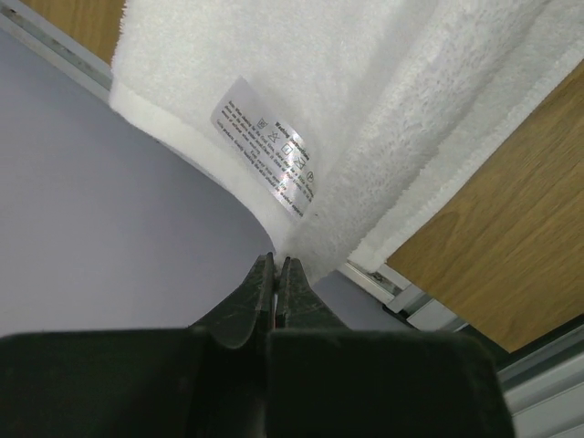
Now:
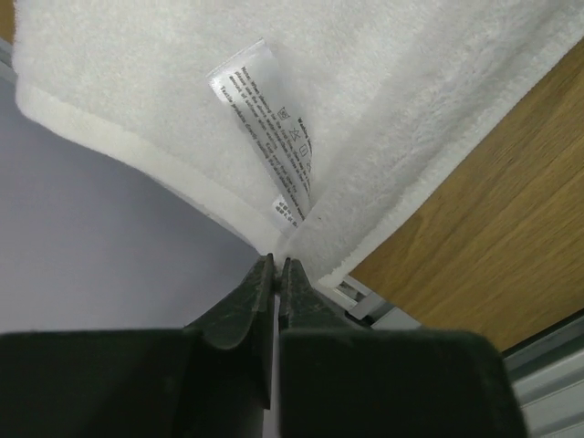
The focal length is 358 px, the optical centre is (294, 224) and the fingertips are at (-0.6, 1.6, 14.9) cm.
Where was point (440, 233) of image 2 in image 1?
[475, 228]
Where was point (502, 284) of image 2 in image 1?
[531, 276]
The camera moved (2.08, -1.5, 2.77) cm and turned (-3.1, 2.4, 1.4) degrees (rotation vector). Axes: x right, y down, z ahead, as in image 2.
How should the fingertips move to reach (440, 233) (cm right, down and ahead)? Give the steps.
Match in image 1: (475, 228)
Lens distortion: small
Corrected for the turn = (475, 228) rotated by (3.1, -2.4, -1.4) degrees = (457, 205)
Disparity in y = 205 - 233 = -28 px
Pixels from centre = 205 - 224 = -19 px
Depth = (focal length · move down - pixels from centre · move ahead) / disparity = (358 · (-1.5) - (-19) · 2.77) / (-28) = (-537 - (-52.63)) / (-28) = -484.37 / (-28) = 17.3 cm
Right of the camera = (x - centre x) · depth / focal length = (440 - 294) · 17.3 / 358 = 7.1 cm
Down from the camera = (y - centre y) · depth / focal length = (233 - 224) · 17.3 / 358 = 0.4 cm
From the fingertips = (right, down, depth) - fingertips = (7.1, 0.4, 17.3) - (-0.6, 1.6, 14.9) = (7.7, -1.2, 2.4) cm
Between the fingers? no
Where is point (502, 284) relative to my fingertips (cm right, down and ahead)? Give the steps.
Match in image 1: (531, 276)
Lens distortion: small
Corrected for the turn = (531, 276) rotated by (3.1, -2.4, -1.4) degrees = (510, 250)
Disparity in y = 250 - 284 = -34 px
Pixels from centre = 250 - 224 = 26 px
Depth = (focal length · move down - pixels from centre · move ahead) / disparity = (358 · (-1.5) - 26 · 2.77) / (-34) = (-537 - 72.02) / (-34) = -609.02 / (-34) = 17.9 cm
Right of the camera = (x - centre x) · depth / focal length = (502 - 294) · 17.9 / 358 = 10.4 cm
Down from the camera = (y - centre y) · depth / focal length = (284 - 224) · 17.9 / 358 = 3.0 cm
From the fingertips = (right, down, depth) - fingertips = (10.4, 3.0, 17.9) - (-0.6, 1.6, 14.9) = (11.0, 1.4, 3.0) cm
Between the fingers? no
